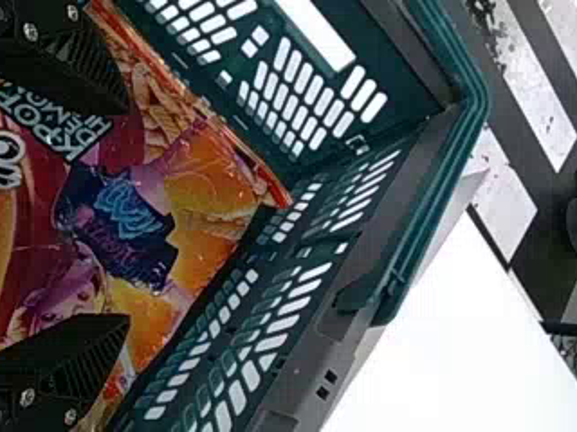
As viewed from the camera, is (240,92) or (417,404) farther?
(417,404)

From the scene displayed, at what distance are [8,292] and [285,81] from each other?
0.184m

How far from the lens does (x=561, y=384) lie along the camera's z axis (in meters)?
0.463

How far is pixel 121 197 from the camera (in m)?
0.198

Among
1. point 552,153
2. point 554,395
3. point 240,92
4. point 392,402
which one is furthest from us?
point 552,153

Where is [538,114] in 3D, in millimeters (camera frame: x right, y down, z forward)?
(1326, -544, 2119)

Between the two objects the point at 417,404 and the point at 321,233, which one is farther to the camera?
the point at 417,404

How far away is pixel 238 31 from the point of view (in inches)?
8.99

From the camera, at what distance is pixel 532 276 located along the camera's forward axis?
185.3 cm

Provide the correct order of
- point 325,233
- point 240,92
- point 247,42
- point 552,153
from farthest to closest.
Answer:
point 552,153 → point 240,92 → point 247,42 → point 325,233

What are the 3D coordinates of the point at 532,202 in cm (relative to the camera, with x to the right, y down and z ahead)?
(119.4, -6.7, 195.4)

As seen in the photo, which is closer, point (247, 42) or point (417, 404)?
point (247, 42)

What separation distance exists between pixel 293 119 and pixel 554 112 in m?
2.502

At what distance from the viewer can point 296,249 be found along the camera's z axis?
20.5 cm

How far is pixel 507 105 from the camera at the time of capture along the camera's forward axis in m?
1.969

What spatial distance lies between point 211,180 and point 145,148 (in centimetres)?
4.1

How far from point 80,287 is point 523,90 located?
7.904 ft

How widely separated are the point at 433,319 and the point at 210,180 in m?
0.260

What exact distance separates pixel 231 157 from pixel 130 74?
2.89 inches

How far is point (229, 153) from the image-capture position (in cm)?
23.7

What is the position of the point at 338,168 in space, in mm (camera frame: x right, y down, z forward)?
(32, -31, 257)

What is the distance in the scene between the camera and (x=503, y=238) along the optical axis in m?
1.775

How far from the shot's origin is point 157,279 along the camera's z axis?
204mm
